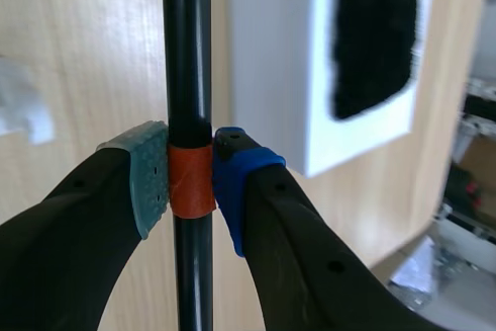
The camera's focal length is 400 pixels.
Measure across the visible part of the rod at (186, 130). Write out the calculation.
Actual size ≈ 1.3 cm
Edges: (168, 130), (211, 130)
Size in the image = 211 - 168 = 43 px
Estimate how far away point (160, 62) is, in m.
0.249
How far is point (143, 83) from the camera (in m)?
0.248
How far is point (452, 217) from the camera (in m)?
1.402
